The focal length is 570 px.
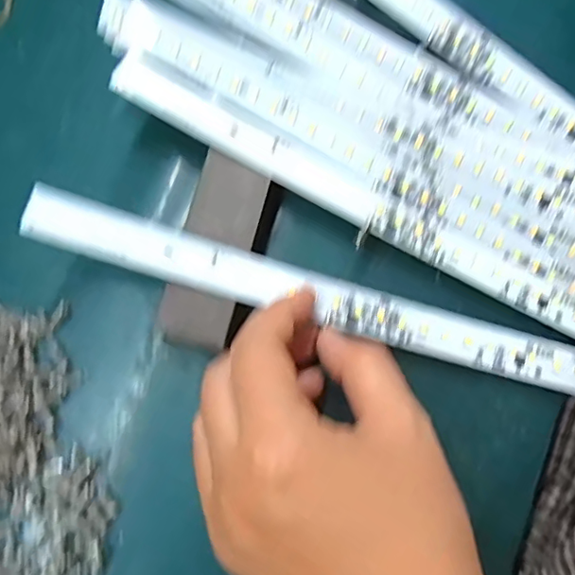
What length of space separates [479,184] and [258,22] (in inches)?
4.96

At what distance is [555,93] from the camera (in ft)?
0.909

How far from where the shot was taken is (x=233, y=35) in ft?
0.871

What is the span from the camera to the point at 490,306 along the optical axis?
0.831 ft

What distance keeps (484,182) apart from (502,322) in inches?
2.54

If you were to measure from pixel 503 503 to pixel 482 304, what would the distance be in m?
0.086

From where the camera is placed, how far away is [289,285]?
0.248 m

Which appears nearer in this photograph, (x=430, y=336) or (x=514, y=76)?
(x=430, y=336)

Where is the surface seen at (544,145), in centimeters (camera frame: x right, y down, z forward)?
(12.2, -6.8, 26.8)

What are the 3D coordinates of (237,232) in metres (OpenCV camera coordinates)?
(-0.023, -0.025, 0.263)

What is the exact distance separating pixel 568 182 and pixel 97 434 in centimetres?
23.9

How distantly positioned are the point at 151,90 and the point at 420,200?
0.131 m

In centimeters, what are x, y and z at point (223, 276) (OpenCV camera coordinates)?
(-2.7, -0.5, 24.5)

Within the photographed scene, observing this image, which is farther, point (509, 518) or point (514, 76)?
point (514, 76)

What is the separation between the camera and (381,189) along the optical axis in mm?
261

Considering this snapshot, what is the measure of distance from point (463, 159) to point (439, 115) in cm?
2.5

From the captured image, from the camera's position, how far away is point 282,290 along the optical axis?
0.248m

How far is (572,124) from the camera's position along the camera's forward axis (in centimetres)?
27.5

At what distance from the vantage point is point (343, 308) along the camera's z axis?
24.8 cm

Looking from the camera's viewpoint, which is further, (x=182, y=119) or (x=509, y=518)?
(x=182, y=119)

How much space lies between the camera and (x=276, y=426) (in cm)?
18.1
